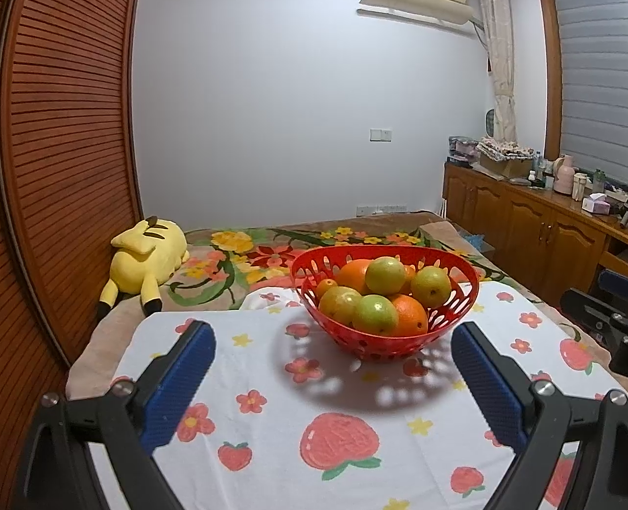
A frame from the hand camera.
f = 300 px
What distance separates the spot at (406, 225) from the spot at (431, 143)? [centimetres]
109.3 centimetres.
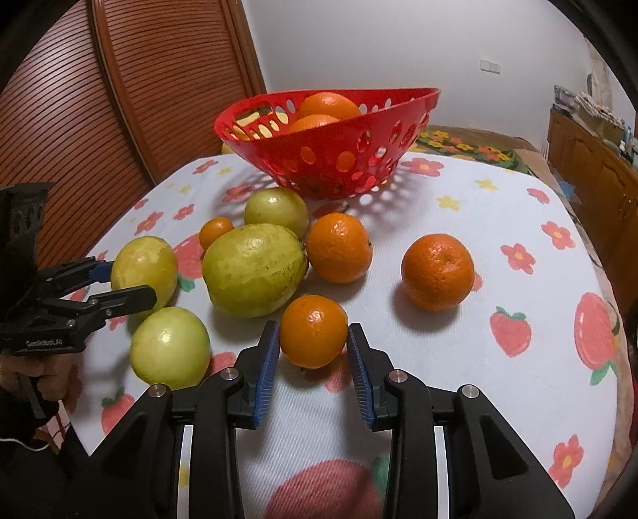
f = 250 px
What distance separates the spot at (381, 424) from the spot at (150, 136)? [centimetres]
99.3 centimetres.
